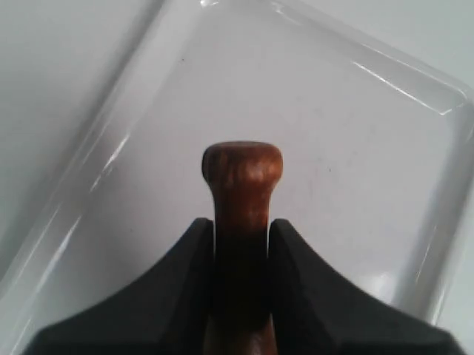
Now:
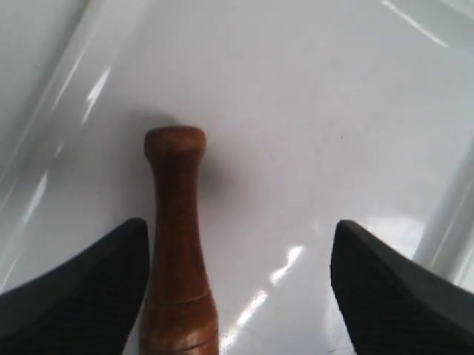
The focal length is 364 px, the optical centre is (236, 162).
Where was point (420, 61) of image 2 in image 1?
[389, 105]
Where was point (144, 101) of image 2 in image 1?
[162, 140]
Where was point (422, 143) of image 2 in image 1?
[397, 172]
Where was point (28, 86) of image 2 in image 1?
[68, 129]
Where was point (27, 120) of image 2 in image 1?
[65, 156]
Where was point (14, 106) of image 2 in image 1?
[56, 145]
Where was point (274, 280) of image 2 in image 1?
hidden
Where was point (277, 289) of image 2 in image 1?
hidden
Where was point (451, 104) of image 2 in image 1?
[418, 139]
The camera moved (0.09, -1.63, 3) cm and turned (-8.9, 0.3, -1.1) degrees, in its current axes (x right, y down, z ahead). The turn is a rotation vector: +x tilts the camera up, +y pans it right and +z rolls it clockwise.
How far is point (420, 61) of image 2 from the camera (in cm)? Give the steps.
Same point in image 1: (389, 105)
Lens distortion: small
Without the rotation = (389, 105) rotated by (8.9, -0.3, 1.1) degrees = (394, 48)
Shift in x = 394 - 420 = -26 px
Pixels from centre = 394 - 236 = 158 px
Depth = (focal length × move right - pixels from centre × move ahead) / shift = (364 × 0.09 - 158 × 3) / (-26) = (32.76 - 474) / (-26) = -441.24 / (-26) = 17.0 cm
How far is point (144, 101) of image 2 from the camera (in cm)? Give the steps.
Same point in image 1: (162, 140)
Lens distortion: small
Without the rotation = (162, 140) rotated by (8.9, -0.3, 1.1) degrees = (159, 81)
Shift in y = 81 - 101 = -20 px
Pixels from centre = 81 - 162 = -81 px
Depth = (focal length × move down - pixels from centre × move ahead) / shift = (364 × (-1.63) - (-81) × 3) / (-20) = (-593.32 - (-243)) / (-20) = -350.32 / (-20) = 17.5 cm
